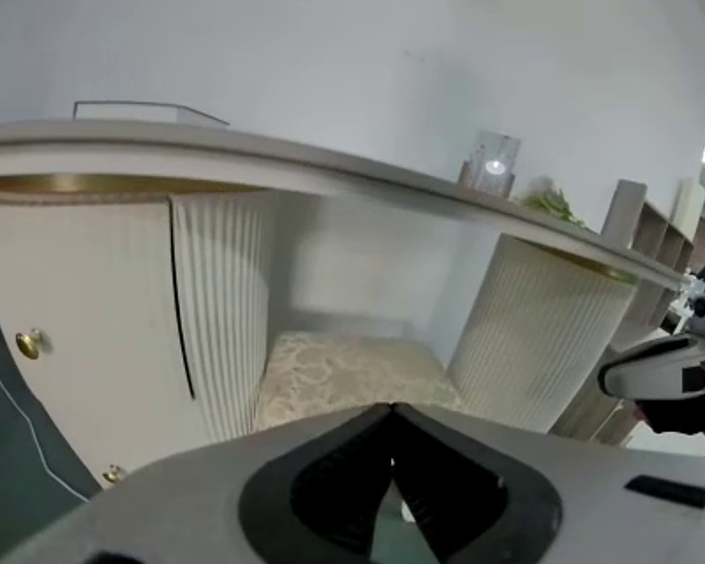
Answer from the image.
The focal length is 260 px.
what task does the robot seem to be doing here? It's not clear from this frame, since the gripper is just facing a dressing table or desk without visibly handling anything.
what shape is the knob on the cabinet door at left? The knob is round.
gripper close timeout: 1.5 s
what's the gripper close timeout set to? The gripper close timeout is 1.5 s.
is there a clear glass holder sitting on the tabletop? Yes, there is.
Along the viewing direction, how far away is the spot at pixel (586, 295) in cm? About 31.6 cm.
